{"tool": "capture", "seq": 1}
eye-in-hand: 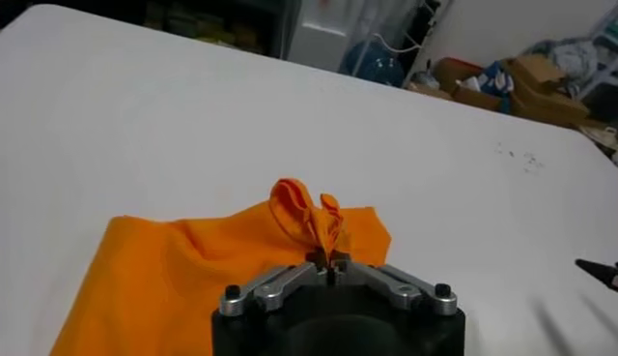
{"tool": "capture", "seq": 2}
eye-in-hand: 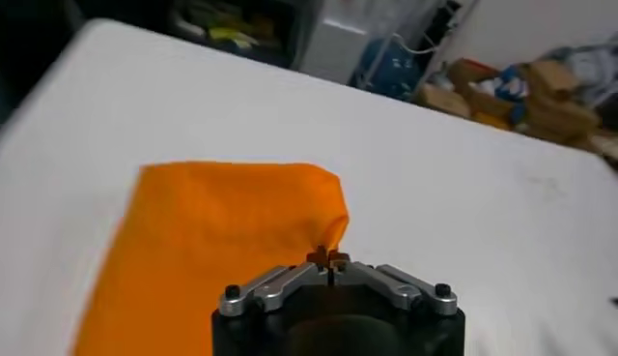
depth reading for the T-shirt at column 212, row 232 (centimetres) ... 29.0
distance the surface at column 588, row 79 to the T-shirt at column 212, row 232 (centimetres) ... 275.5
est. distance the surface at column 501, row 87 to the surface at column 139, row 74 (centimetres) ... 226.7
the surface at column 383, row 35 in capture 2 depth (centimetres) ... 176.4
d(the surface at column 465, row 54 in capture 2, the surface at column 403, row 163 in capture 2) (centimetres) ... 205.0
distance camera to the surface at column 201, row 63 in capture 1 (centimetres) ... 51.3
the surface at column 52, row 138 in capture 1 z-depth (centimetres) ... 34.3
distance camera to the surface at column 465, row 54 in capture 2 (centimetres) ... 217.8
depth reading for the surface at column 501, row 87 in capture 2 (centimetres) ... 208.8
